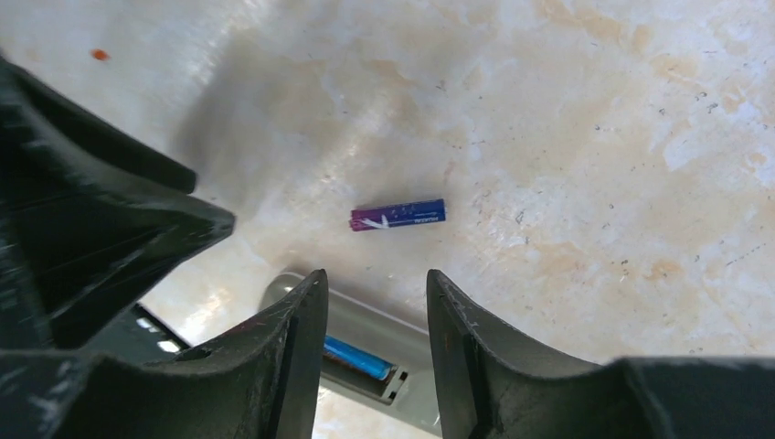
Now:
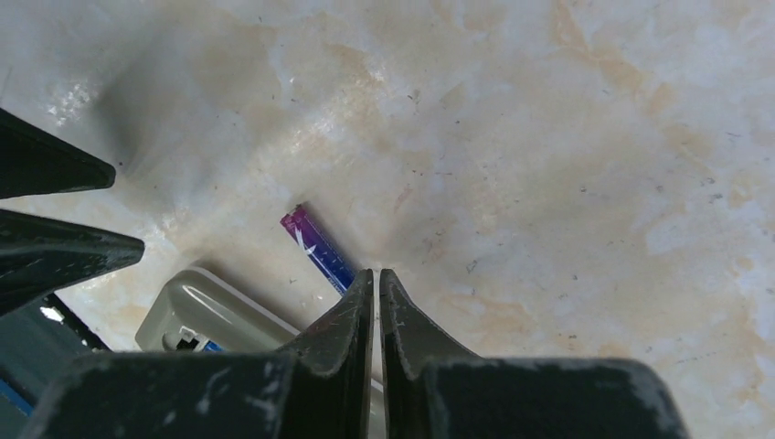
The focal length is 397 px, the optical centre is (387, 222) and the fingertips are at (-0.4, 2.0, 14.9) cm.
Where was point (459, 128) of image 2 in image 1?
[482, 102]
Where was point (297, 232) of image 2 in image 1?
[367, 222]
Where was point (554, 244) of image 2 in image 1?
[585, 181]
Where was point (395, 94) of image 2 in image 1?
[425, 88]
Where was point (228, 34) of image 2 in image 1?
[286, 73]
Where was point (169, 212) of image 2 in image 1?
[257, 231]
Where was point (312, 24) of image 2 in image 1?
[350, 49]
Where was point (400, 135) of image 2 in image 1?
[437, 119]
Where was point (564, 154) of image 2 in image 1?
[573, 101]
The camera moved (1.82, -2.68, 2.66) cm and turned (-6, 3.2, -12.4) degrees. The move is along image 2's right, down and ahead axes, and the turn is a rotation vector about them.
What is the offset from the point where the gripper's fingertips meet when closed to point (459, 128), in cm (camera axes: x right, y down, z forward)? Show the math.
Same point in image 1: (482, 102)
Lens distortion: small
Corrected for the turn = (482, 102) rotated by (6, -3.2, 12.4) degrees = (490, 79)
Parallax in y = 79 - 128 = -49 px
Pixels from centre = 79 - 222 = -143 px
Depth = (focal length · move down - pixels from centre · move ahead) / parallax = (397 · (-2.68) - (-143) · 2.66) / (-49) = (-1063.96 - (-380.38)) / (-49) = -683.58 / (-49) = 14.0 cm
Right of the camera = (x - centre x) · depth / focal length = (459 - 387) · 14.0 / 397 = 2.5 cm
Down from the camera = (y - centre y) · depth / focal length = (128 - 222) · 14.0 / 397 = -3.3 cm
Offset = (right, down, depth) - fingertips = (2.5, -3.3, 14.0) - (-0.4, 2.0, 14.9) = (2.9, -5.3, -0.9) cm
Between the fingers? no
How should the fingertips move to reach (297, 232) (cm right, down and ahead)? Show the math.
Same point in image 1: (367, 222)
Lens distortion: small
Corrected for the turn = (367, 222) rotated by (6, -3.2, 12.4) degrees = (350, 174)
Parallax in y = 174 - 232 = -58 px
Pixels from centre = 174 - 222 = -48 px
Depth = (focal length · move down - pixels from centre · move ahead) / parallax = (397 · (-2.68) - (-48) · 2.66) / (-58) = (-1063.96 - (-127.68)) / (-58) = -936.28 / (-58) = 16.1 cm
Right of the camera = (x - centre x) · depth / focal length = (297 - 387) · 16.1 / 397 = -3.6 cm
Down from the camera = (y - centre y) · depth / focal length = (232 - 222) · 16.1 / 397 = 0.4 cm
Offset = (right, down, depth) - fingertips = (-3.6, 0.4, 16.1) - (-0.4, 2.0, 14.9) = (-3.2, -1.6, 1.2) cm
Between the fingers? no
